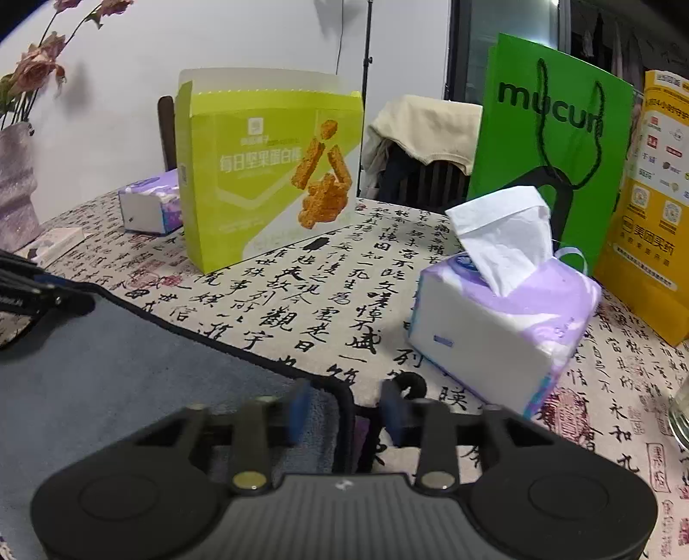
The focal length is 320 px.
1. At what distance from the camera does the towel seen at (121,358) appear, in inches? Number only.
6.9
2. How far back from the lens is pixel (439,363), in inches? Number only.
7.8
3. what's the real distance pixel (489,179) to the towel seen at (121,358)
[inches] Number only.
14.8
